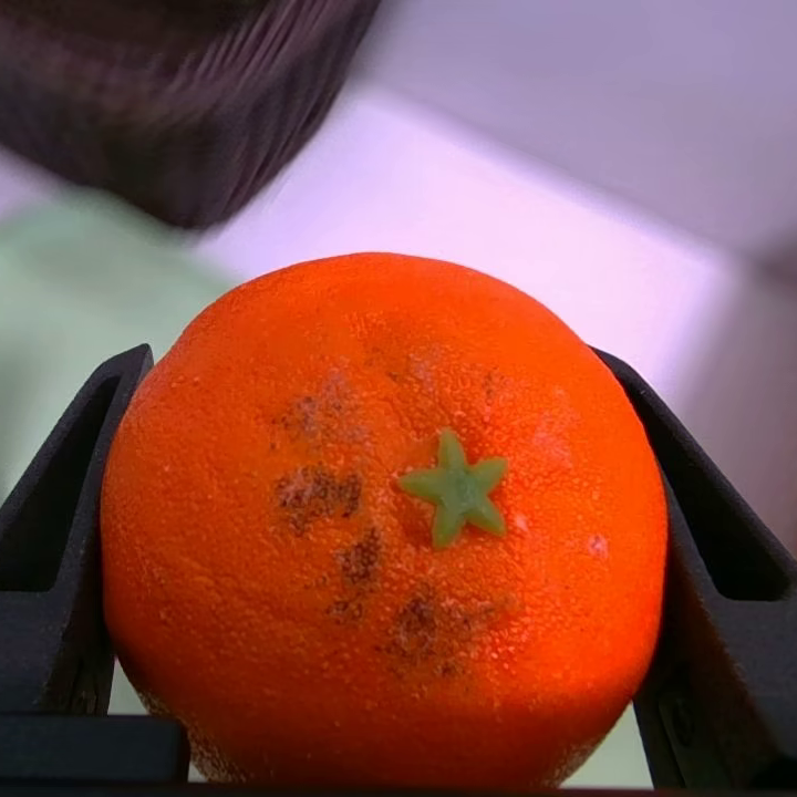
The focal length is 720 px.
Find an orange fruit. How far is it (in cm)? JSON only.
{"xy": [382, 590], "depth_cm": 6.6}
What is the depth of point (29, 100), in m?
0.242
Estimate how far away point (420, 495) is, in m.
0.069
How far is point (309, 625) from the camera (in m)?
0.066
